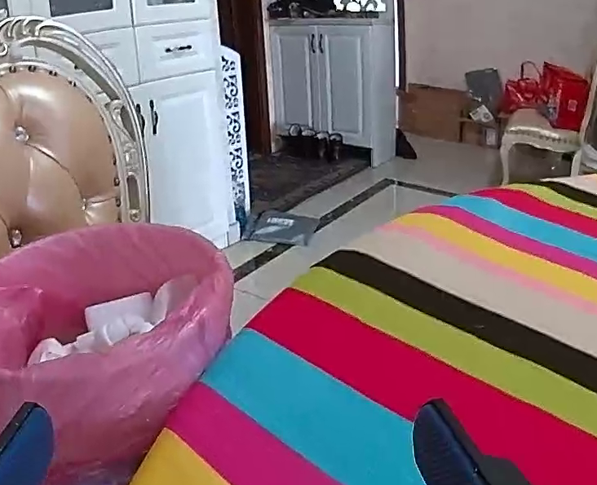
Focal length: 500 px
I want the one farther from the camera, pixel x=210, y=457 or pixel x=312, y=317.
pixel x=312, y=317
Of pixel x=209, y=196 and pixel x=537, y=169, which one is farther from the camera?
pixel x=537, y=169
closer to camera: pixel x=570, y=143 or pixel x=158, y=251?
pixel x=158, y=251
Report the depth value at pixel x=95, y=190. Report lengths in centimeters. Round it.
65
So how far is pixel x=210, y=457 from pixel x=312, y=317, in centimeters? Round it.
16
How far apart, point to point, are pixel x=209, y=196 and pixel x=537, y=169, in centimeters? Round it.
204
